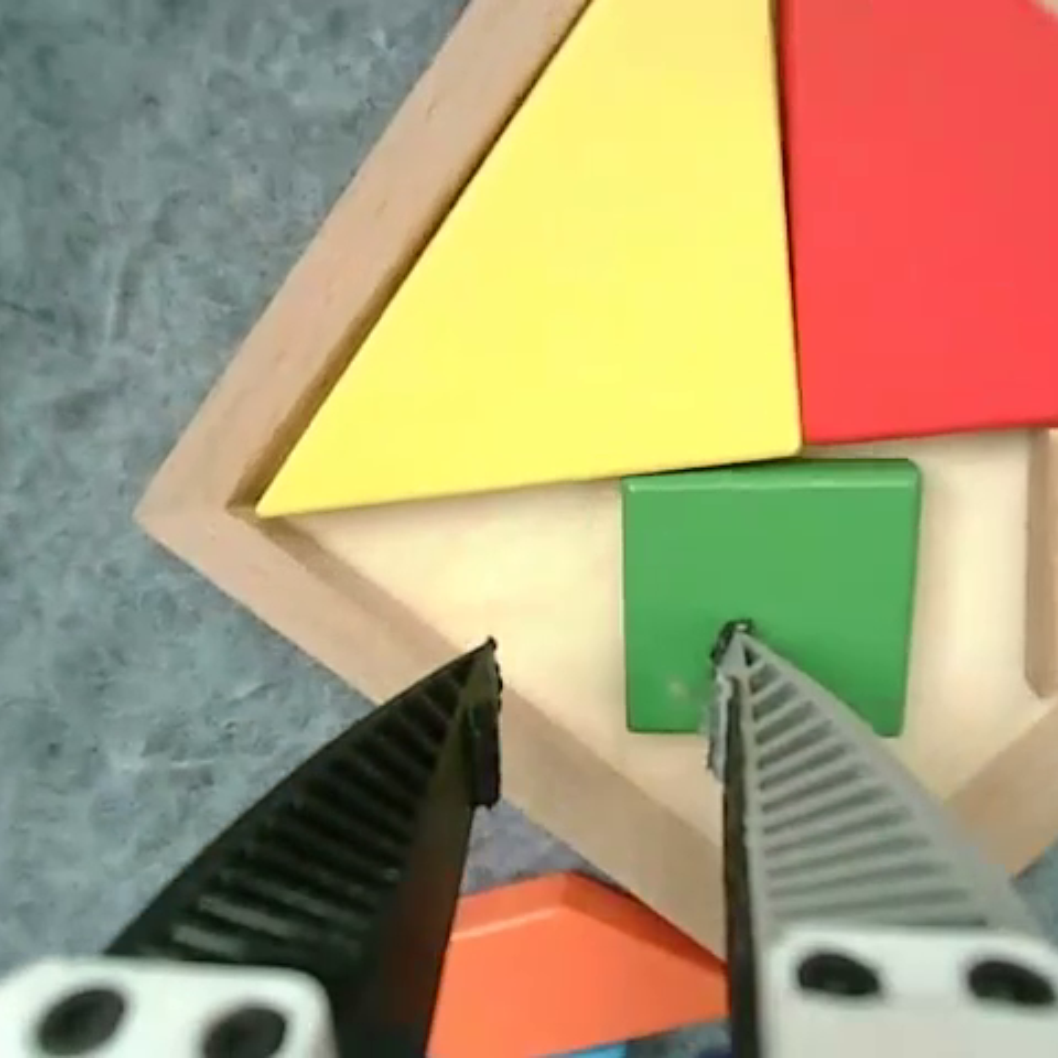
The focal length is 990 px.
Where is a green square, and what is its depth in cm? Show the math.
Position in the image: (772, 585)
Edge pixels: (624, 597), (913, 597)
Span in the image = 913 − 624 = 289 px
Physical span ≈ 3.6 cm
Distance = focal length × physical span ÷ span in the image = 990 × 3.6 ÷ 289 = 12.3 cm
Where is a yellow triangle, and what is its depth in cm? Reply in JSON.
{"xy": [600, 289], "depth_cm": 11.5}
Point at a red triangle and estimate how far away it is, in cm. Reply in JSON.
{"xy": [999, 219], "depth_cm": 10.9}
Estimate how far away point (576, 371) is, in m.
0.119
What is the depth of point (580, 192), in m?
0.112
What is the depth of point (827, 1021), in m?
0.068
